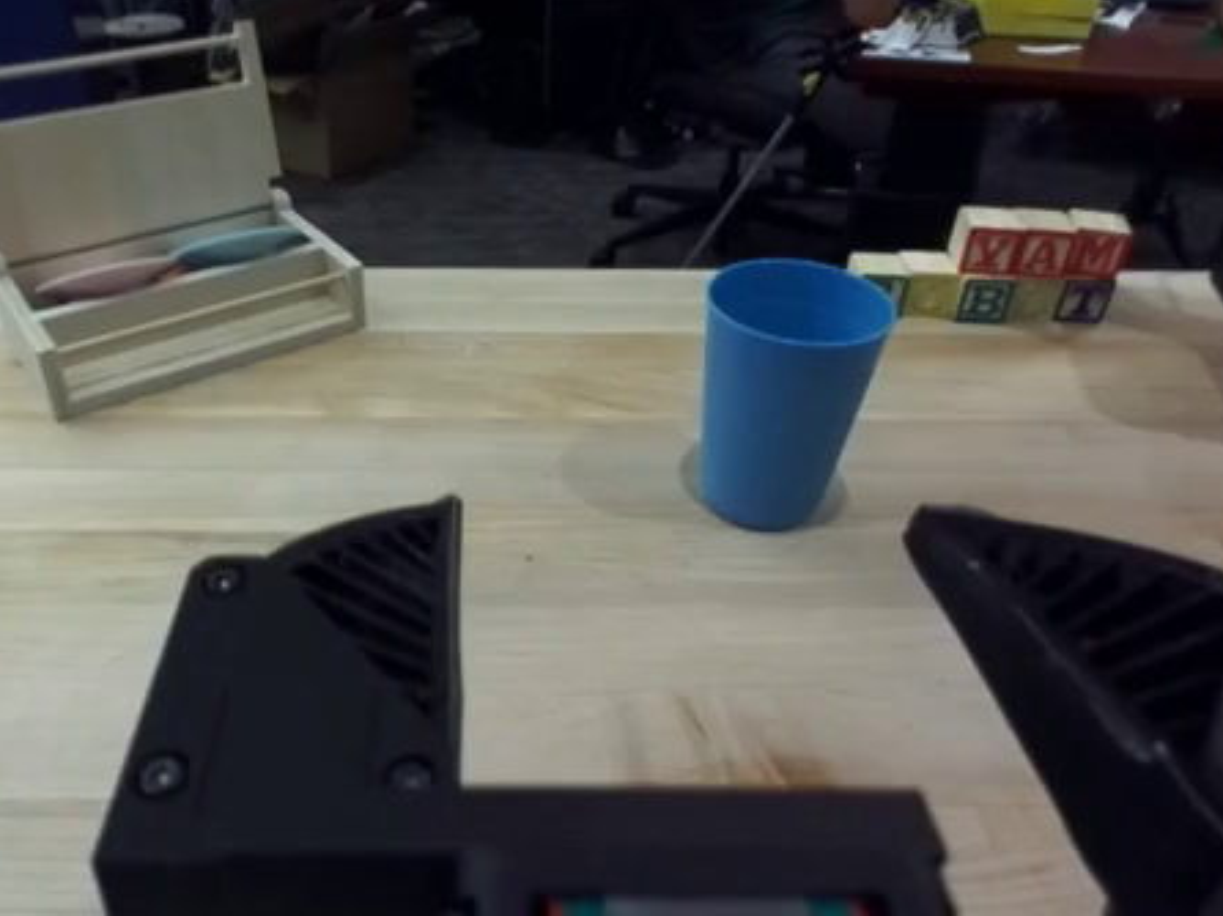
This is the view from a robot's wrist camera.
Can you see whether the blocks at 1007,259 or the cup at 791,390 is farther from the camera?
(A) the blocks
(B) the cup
A
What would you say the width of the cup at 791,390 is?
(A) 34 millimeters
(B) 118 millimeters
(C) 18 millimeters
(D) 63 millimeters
D
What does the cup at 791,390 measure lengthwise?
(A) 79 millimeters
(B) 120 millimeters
B
